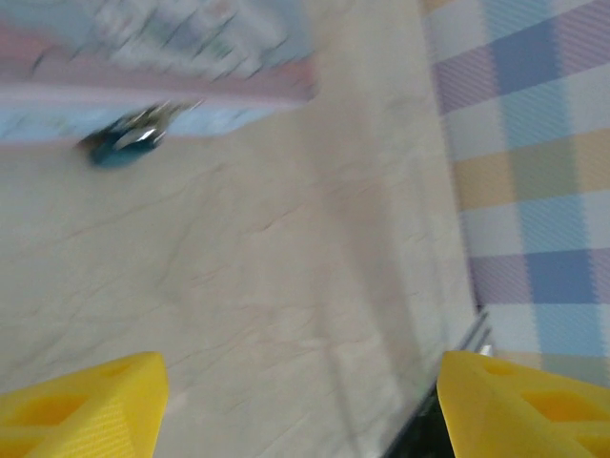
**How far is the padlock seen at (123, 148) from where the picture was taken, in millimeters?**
167 millimetres

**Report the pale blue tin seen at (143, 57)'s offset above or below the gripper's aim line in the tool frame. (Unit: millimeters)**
up: 70 millimetres

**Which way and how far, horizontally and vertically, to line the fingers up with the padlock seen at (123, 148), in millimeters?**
left: 79 millimetres and up: 32 millimetres

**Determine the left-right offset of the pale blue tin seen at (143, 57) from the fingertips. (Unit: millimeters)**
left: 54 millimetres

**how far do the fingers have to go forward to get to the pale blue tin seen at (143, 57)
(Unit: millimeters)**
72 millimetres

